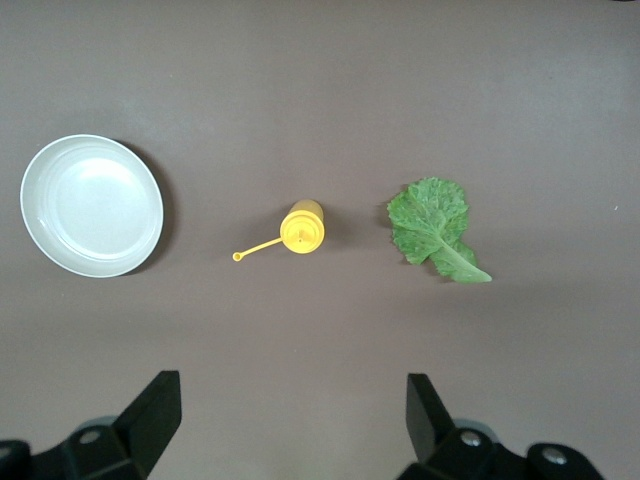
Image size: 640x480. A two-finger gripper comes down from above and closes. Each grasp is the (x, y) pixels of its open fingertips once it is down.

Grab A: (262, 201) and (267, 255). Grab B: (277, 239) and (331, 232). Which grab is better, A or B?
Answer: B

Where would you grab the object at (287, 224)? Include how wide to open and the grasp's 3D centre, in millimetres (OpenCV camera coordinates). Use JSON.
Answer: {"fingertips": [[274, 218], [331, 239]], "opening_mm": 67, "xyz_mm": [-22, -14, 437]}

